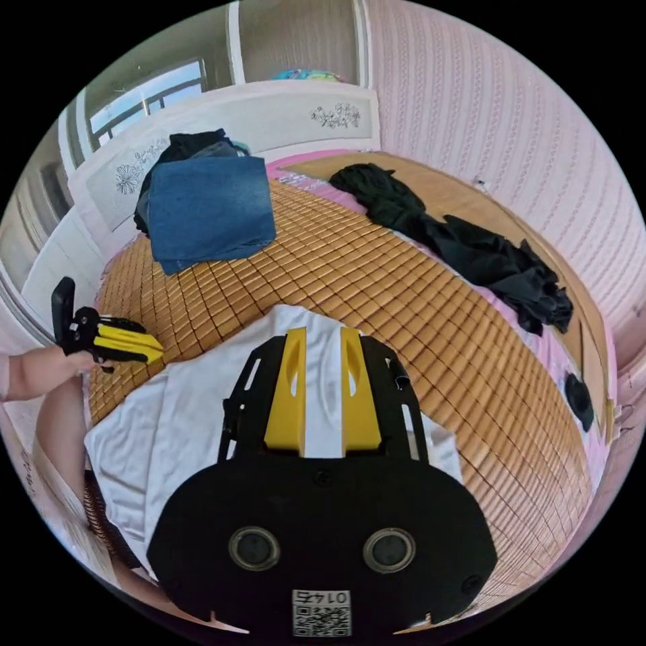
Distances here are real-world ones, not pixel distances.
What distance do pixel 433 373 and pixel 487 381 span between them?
0.114 metres

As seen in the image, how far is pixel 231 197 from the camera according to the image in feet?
1.142

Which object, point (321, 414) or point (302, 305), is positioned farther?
point (302, 305)

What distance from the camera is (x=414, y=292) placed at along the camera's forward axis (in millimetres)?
332

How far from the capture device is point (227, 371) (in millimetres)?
258

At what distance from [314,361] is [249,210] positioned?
1.301 ft

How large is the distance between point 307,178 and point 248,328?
74.7 cm

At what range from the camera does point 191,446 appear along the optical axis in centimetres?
19.8

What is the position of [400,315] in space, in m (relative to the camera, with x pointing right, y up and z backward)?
(0.129, 0.023, -0.307)

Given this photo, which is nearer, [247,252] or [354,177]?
[247,252]

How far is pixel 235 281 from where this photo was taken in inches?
13.83

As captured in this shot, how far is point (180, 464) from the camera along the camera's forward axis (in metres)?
0.179

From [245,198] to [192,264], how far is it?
20.4 cm

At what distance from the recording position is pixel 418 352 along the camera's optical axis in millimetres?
272

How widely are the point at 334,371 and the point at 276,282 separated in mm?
199

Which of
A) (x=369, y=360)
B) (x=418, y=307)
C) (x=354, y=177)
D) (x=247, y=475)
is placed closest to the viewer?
(x=247, y=475)

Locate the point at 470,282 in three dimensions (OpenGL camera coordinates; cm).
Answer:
(32.9, 10.5, -34.8)

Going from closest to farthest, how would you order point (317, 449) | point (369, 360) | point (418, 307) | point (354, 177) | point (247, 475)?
point (247, 475) < point (369, 360) < point (317, 449) < point (418, 307) < point (354, 177)

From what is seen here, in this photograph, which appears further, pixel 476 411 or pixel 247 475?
pixel 476 411

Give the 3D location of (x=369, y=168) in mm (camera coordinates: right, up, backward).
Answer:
(176, 628, -574)

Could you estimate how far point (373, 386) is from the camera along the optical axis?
0.255 feet

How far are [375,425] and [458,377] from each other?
0.888 ft

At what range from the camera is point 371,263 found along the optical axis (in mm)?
374
